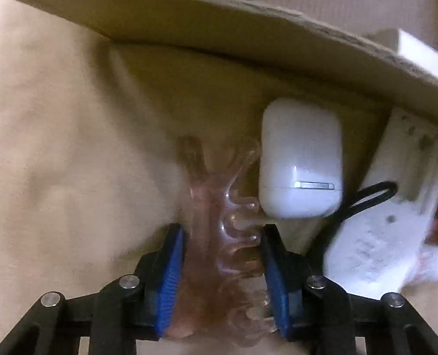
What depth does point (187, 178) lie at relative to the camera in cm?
11.8

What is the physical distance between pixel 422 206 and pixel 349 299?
0.277ft

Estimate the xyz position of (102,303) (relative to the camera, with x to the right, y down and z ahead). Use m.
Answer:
(-0.034, 0.037, 0.067)

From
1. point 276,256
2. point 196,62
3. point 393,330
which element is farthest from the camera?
point 196,62

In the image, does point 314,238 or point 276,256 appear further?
point 314,238

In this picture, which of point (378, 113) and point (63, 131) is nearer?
point (63, 131)

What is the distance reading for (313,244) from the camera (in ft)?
0.407

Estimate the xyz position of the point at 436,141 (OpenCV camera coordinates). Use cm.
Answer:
(12.9, -1.9, 12.0)

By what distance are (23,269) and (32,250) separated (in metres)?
0.014

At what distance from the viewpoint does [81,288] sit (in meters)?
0.111

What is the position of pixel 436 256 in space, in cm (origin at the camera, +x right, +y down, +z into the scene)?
(13.1, 5.0, 11.8)

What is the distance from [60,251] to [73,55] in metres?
0.097

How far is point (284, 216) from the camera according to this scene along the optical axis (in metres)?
0.113

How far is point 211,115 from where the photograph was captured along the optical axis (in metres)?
0.119

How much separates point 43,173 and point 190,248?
0.079 m

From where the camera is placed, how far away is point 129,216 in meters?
0.115

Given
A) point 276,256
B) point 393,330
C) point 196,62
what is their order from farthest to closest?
1. point 196,62
2. point 276,256
3. point 393,330

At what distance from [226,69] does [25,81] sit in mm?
107

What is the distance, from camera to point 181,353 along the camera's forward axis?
117 millimetres

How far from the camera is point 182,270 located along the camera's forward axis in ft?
0.377

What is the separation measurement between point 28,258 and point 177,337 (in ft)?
0.280

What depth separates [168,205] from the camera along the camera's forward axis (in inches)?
4.61
